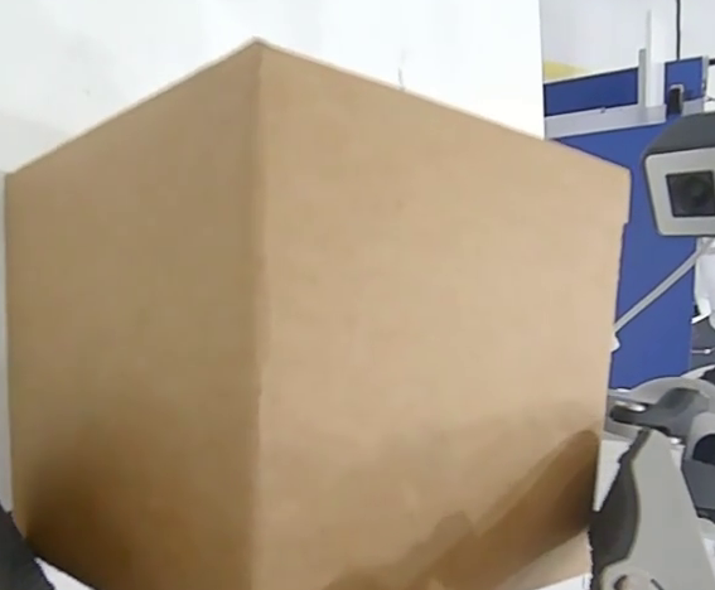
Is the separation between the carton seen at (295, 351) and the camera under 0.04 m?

No

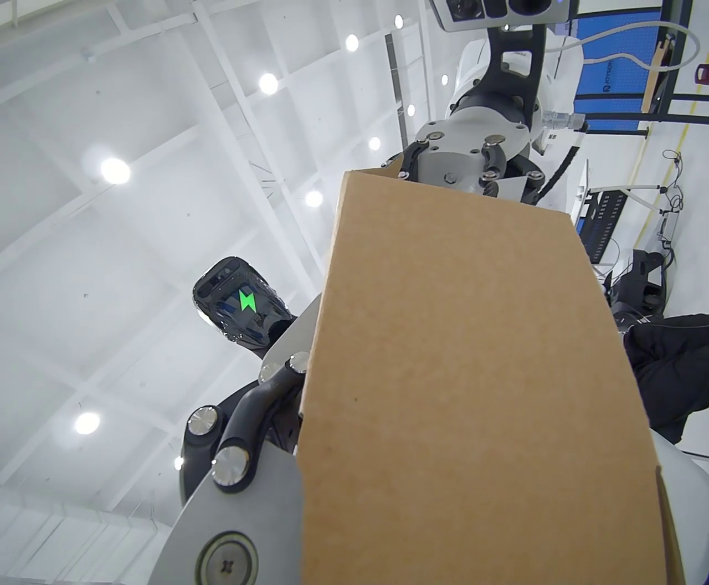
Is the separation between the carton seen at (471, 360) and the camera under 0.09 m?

Yes

